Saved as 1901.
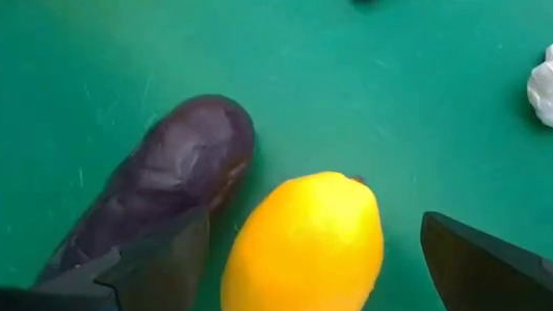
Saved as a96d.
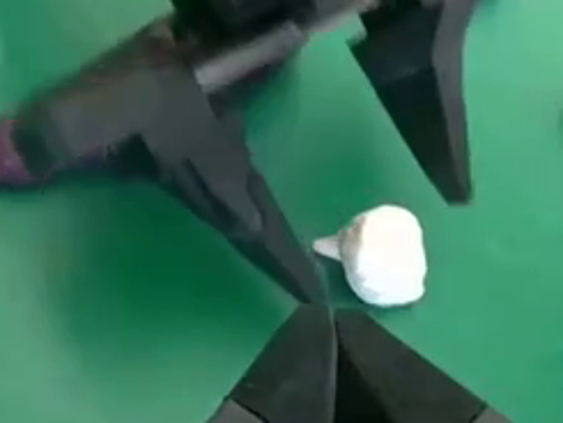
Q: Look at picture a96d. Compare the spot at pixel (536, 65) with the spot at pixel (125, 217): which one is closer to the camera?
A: the spot at pixel (125, 217)
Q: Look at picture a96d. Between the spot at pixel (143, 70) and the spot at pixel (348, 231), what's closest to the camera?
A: the spot at pixel (143, 70)
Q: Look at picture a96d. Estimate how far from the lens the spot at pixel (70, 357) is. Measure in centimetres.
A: approx. 24.4 cm
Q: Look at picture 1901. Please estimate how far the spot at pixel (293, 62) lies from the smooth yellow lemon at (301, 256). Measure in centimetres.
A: approx. 9.6 cm
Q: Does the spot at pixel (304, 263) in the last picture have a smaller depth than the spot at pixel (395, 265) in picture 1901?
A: no
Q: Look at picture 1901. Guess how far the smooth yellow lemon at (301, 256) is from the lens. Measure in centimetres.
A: approx. 9.4 cm
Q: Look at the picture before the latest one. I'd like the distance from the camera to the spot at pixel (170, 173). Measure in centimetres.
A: approx. 11.5 cm
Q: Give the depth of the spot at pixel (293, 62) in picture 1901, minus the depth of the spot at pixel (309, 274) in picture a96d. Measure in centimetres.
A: -7.9 cm
